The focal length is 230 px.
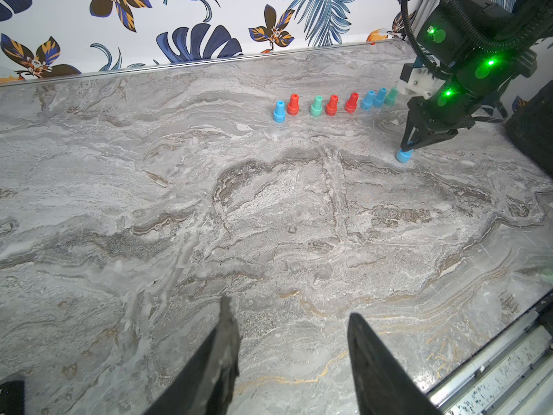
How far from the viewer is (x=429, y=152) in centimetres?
48.5

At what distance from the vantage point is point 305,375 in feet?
0.947

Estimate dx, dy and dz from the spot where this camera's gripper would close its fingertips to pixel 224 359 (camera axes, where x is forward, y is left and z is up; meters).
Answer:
(-0.014, 0.025, -0.003)

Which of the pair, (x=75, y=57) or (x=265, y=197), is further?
(x=75, y=57)

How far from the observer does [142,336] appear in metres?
0.299

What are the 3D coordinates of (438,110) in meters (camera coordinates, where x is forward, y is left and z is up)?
(0.341, -0.254, 0.144)

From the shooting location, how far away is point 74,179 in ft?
1.295

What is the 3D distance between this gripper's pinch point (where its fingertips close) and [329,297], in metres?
0.255

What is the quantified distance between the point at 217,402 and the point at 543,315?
0.498 meters

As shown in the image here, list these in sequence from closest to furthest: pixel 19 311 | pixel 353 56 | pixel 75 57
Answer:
pixel 19 311
pixel 75 57
pixel 353 56

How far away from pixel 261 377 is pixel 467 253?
1.215 feet

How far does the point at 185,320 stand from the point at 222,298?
4.8cm

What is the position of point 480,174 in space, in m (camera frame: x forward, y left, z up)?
(0.464, -0.437, 0.066)

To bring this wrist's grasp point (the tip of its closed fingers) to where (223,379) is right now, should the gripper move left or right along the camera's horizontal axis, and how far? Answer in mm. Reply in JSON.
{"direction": "left", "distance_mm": 25}

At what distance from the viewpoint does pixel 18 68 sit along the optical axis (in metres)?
0.499

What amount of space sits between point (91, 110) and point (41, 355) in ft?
1.278

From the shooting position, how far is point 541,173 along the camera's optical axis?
1.573ft

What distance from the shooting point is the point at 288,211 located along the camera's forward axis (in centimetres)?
39.2

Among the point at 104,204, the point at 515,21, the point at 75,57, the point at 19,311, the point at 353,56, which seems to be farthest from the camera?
the point at 353,56

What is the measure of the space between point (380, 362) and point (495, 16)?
392mm

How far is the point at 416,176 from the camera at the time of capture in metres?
0.449

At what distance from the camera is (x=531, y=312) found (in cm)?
33.8

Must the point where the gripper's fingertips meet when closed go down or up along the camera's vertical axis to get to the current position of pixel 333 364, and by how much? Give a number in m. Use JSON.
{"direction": "down", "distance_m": 0.137}

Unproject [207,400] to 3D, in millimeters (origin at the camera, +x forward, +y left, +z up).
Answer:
(73, 20, -53)

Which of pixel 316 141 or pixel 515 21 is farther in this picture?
pixel 316 141

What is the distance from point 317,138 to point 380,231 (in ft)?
0.716

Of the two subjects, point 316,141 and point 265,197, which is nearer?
point 265,197
